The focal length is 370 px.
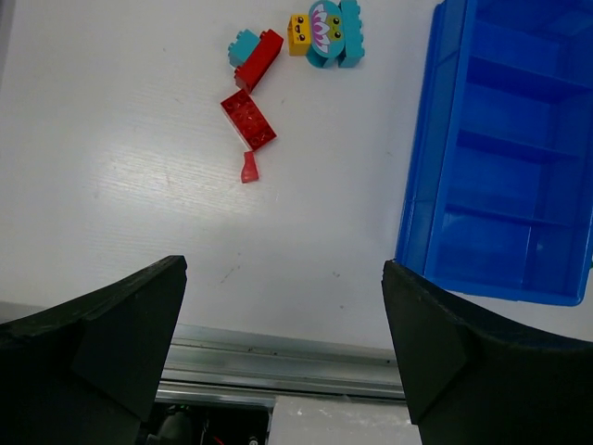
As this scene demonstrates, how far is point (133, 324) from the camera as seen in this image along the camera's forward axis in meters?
0.10

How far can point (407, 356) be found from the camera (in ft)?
0.38

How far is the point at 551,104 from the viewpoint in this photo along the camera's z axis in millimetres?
475

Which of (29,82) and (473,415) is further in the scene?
(29,82)

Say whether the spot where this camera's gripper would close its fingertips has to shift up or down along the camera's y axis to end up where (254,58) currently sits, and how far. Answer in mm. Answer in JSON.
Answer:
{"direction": "up", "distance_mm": 193}

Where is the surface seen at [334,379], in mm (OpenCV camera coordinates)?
(46, 190, 449)

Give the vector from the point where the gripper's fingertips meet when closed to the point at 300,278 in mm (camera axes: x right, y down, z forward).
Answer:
(11, 46, 282)

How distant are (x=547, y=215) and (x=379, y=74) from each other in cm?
27.6

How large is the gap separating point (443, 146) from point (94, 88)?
37.4 centimetres

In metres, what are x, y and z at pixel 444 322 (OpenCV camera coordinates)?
(0.035, 0.023, 0.086)

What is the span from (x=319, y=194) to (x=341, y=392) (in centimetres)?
24.6

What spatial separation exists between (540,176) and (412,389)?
479 mm

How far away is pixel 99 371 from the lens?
86 millimetres

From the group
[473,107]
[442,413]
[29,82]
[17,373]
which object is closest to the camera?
[17,373]

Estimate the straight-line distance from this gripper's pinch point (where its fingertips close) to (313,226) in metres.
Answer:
0.28

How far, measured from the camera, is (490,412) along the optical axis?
0.07m

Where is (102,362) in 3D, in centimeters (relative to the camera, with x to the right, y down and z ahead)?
(-4.7, 3.3, 8.7)

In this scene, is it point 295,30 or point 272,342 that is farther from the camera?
point 272,342

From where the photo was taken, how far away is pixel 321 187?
0.43m

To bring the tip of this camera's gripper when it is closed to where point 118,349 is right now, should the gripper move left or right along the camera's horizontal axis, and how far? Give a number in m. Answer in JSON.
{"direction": "left", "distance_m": 0.041}

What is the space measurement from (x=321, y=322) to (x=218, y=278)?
0.13 m

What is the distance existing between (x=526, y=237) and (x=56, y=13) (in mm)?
613

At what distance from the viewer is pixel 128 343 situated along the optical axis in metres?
0.10

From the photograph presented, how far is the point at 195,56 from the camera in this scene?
1.322 feet

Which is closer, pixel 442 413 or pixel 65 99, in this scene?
pixel 442 413

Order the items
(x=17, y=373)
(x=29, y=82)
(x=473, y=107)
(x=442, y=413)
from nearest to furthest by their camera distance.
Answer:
(x=17, y=373) < (x=442, y=413) < (x=29, y=82) < (x=473, y=107)

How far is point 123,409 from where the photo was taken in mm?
98
